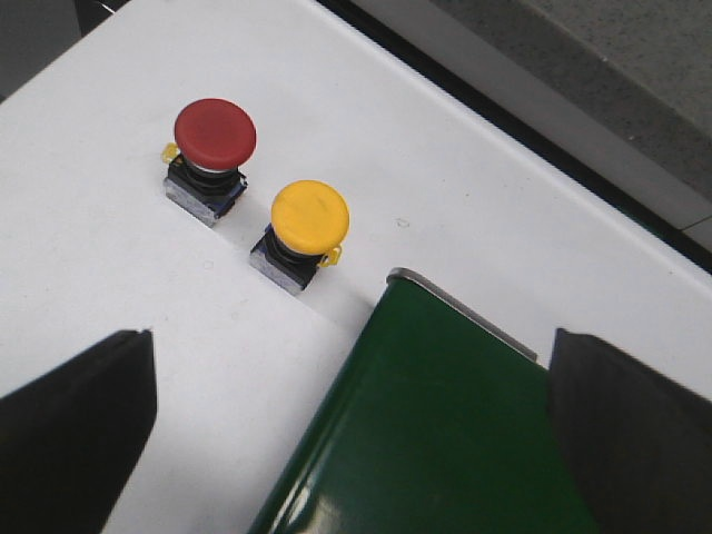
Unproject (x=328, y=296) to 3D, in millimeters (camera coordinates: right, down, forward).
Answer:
(-17, 32, 323)

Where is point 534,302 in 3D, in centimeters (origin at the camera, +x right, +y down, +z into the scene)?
(11.8, 4.0, 36.5)

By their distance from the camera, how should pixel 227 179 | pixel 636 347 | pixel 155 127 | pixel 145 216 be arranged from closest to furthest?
pixel 227 179 → pixel 145 216 → pixel 155 127 → pixel 636 347

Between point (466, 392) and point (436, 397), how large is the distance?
0.016 metres

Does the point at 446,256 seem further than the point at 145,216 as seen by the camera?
Yes

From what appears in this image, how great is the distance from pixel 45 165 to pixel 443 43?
27.1cm

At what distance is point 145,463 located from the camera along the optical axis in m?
0.266

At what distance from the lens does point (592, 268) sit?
391 millimetres

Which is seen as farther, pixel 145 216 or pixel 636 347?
pixel 636 347

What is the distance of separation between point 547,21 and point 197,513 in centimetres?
33.3

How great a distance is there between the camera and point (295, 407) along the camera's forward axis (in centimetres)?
29.4

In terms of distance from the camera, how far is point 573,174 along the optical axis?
0.421 m

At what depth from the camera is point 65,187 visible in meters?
0.306

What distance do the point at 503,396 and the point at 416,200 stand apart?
15.1 centimetres

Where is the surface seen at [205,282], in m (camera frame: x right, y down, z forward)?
(-0.086, 0.022, 0.309)

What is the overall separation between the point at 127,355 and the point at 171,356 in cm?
21.6

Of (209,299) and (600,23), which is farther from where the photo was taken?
(600,23)

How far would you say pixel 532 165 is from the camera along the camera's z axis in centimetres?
41.2

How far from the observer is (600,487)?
84 mm

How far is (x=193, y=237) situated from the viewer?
1.038 ft

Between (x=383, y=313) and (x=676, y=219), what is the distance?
273mm

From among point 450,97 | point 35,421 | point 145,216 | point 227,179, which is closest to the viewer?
point 35,421

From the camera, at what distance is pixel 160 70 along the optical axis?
35.1 centimetres
